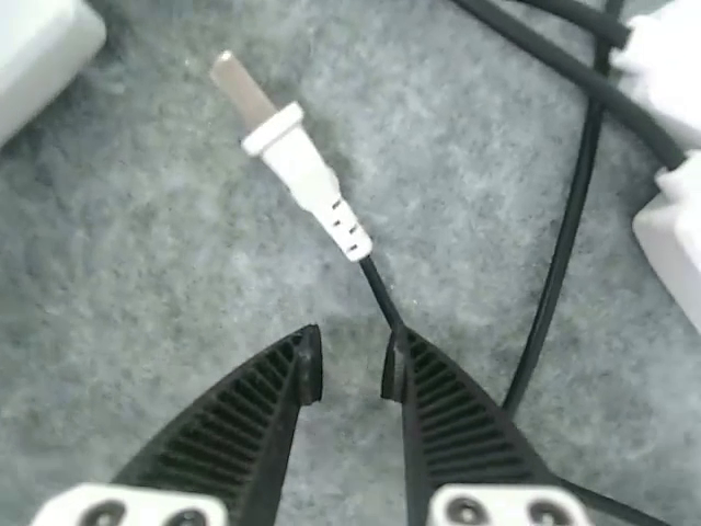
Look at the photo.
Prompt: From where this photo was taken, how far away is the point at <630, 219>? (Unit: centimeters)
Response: 13.5 cm

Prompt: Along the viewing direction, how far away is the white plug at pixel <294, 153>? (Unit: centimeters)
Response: 11.1 cm

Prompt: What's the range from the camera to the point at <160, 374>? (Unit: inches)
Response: 5.0 in

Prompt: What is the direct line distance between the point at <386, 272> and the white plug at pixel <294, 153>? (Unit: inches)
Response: 1.5 in

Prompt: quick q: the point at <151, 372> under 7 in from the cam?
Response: Yes

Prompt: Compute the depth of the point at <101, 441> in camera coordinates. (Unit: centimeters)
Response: 12.8 cm

